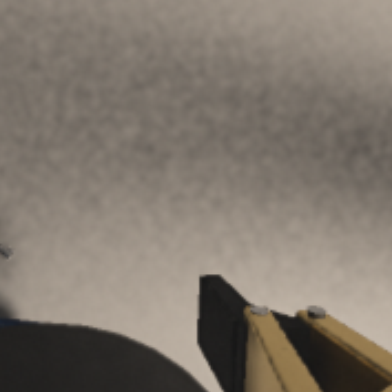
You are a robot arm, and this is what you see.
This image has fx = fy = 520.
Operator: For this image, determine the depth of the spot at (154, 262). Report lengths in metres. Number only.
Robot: 0.284
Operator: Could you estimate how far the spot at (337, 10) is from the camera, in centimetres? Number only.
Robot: 35.0
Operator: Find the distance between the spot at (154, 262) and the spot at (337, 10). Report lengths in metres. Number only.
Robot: 0.199
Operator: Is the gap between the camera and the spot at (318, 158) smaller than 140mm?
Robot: No
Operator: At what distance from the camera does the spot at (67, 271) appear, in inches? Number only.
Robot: 10.5
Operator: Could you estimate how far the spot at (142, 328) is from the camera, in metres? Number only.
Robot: 0.276
